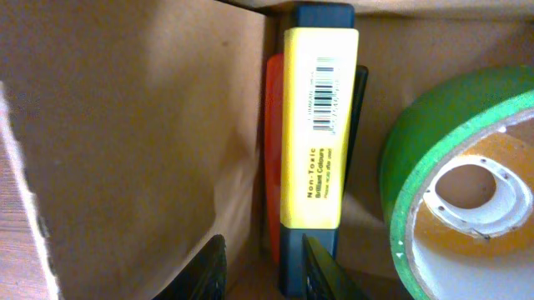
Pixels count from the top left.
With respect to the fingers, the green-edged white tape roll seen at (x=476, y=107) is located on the right.
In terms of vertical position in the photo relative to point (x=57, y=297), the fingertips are further up.
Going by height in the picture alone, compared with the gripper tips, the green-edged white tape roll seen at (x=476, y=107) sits higher.
